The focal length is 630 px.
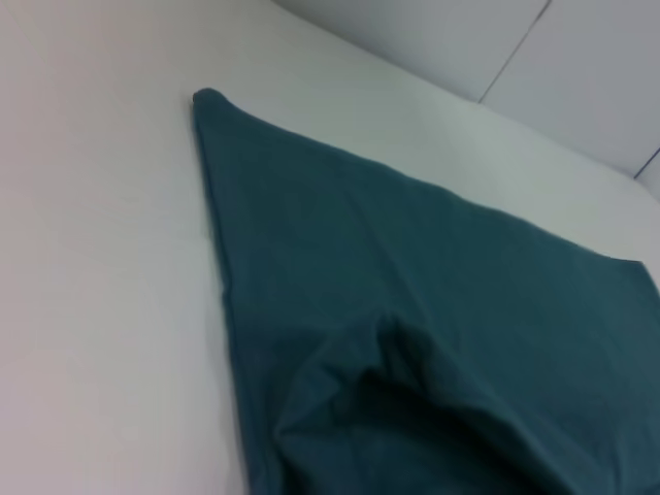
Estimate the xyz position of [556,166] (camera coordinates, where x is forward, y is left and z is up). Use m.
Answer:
(0.908, -0.335, 0.122)

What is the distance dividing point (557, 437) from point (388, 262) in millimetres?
148

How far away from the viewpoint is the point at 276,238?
0.38 metres

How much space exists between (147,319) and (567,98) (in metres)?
0.90

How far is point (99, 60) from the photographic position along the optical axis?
1.472 feet

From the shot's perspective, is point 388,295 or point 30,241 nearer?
point 30,241

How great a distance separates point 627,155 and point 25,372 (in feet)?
3.62

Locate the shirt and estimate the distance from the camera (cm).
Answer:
(413,310), 39.4 cm

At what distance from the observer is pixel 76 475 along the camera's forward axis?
209mm

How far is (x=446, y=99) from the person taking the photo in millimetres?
882

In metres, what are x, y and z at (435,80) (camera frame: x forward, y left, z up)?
(0.925, -0.165, 0.251)

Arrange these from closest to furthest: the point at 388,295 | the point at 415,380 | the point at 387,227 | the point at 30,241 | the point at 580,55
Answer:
the point at 30,241
the point at 415,380
the point at 388,295
the point at 387,227
the point at 580,55

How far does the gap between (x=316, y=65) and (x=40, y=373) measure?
539 mm

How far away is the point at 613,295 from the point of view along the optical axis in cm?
59.8

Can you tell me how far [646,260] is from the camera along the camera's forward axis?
0.77 m

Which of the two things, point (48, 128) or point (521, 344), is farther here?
point (521, 344)

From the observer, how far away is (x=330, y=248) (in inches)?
15.82

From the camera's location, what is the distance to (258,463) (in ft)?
0.81
